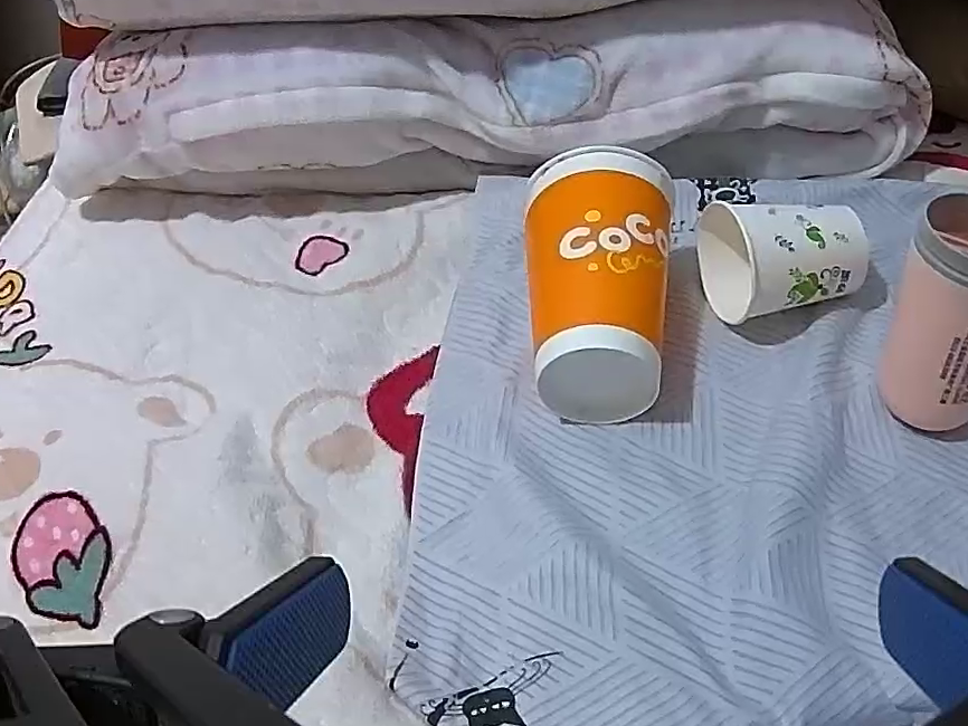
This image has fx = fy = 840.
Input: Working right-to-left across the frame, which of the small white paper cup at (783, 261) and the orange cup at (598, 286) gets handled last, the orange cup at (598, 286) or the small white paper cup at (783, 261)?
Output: the orange cup
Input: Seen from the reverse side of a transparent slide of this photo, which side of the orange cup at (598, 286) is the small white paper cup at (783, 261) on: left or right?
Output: left
